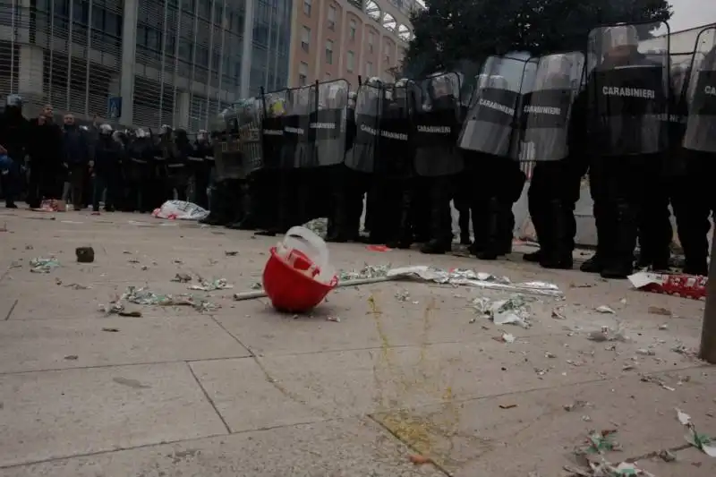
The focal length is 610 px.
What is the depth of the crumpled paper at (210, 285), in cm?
470.7
